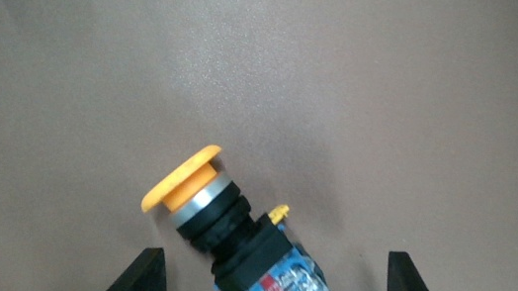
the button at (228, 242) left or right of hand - Left.
